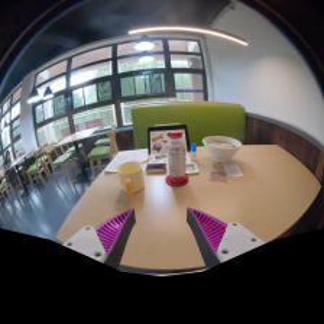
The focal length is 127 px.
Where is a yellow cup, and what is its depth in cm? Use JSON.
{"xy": [132, 176], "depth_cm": 39.2}
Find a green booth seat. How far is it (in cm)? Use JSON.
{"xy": [188, 119], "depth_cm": 120.7}
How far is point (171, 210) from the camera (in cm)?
33.3
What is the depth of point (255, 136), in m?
1.058
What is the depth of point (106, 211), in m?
0.334
